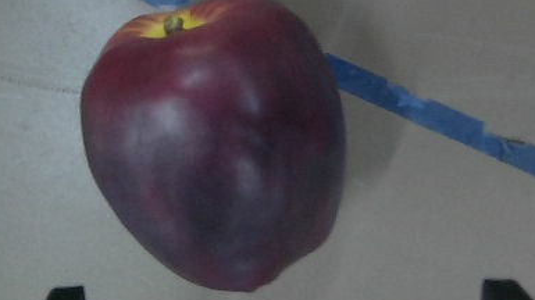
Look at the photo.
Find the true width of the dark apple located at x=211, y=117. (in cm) About 7.0 cm.
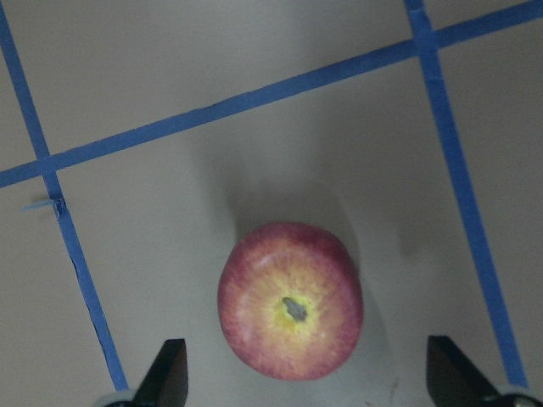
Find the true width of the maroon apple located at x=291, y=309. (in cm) About 7.2 cm.
